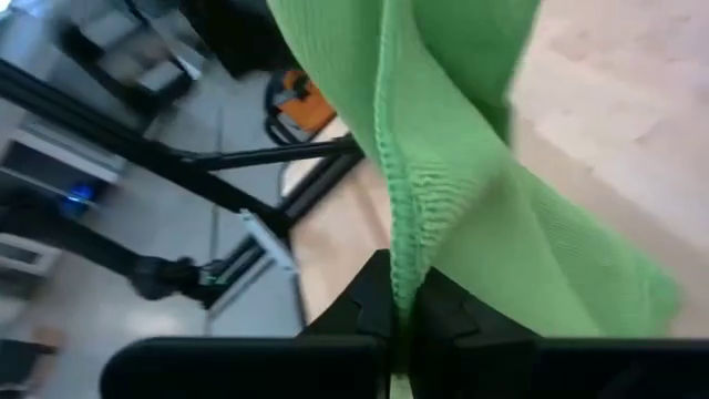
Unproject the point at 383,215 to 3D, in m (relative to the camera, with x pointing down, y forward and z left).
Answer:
(0.020, 0.552, -0.043)

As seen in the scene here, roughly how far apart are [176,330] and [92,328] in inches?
84.72

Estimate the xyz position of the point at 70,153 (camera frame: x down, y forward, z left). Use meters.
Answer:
(-0.658, 4.787, 3.844)

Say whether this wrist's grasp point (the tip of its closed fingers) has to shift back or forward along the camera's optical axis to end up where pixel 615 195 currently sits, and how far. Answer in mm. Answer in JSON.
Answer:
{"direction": "forward", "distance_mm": 234}

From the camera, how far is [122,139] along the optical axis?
0.514 meters

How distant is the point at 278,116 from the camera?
2413 millimetres

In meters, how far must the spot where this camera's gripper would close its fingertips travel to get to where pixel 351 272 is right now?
0.444

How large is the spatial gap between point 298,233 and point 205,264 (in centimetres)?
27.1

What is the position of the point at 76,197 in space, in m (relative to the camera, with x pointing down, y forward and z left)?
(-0.062, 4.831, 3.789)

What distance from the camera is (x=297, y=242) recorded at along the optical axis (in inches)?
26.72

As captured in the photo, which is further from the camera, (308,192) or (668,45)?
(308,192)

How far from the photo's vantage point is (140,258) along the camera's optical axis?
69.0 cm

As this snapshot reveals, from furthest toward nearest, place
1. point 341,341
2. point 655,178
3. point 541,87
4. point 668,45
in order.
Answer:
point 541,87 → point 668,45 → point 655,178 → point 341,341

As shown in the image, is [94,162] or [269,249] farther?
[94,162]

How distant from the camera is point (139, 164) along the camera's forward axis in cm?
53.9

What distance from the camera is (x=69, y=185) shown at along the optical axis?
4778 millimetres

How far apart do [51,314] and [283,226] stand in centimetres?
656.1

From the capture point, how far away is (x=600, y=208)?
347mm

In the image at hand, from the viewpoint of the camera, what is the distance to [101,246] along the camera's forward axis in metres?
0.647

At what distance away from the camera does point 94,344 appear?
146.37 inches

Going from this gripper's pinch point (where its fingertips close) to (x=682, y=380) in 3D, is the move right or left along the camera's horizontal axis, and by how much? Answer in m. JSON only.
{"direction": "right", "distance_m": 0.022}

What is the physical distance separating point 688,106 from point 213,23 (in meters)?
0.416

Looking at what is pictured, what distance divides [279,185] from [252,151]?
0.208m

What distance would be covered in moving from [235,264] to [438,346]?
30.09 inches

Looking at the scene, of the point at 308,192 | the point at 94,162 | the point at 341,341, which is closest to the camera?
the point at 341,341

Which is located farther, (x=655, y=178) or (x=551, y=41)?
(x=551, y=41)

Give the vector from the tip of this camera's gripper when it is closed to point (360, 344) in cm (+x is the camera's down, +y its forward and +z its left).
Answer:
(-0.5, -7.4, 1.0)
